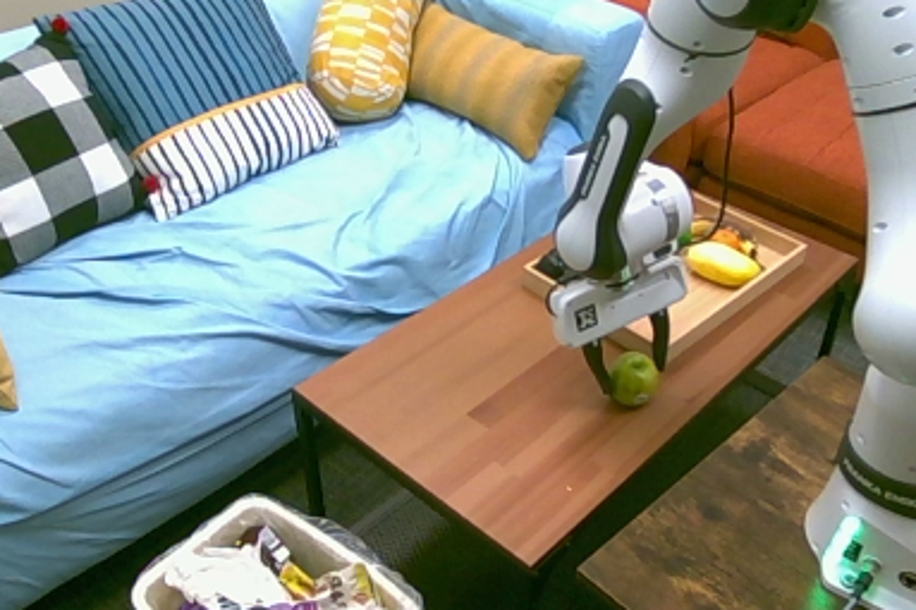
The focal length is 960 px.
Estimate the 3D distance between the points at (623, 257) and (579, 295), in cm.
16.3
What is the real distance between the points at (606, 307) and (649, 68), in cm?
37.8
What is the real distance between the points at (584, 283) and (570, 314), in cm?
4.7
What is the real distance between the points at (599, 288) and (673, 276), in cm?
11.6
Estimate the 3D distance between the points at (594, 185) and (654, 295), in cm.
28.6
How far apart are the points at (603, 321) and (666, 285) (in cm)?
10.3
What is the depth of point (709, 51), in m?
0.943
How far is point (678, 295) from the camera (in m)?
1.302
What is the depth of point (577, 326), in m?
1.246
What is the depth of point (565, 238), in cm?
110.4
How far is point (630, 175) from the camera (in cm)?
101.5
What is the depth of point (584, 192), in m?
1.066
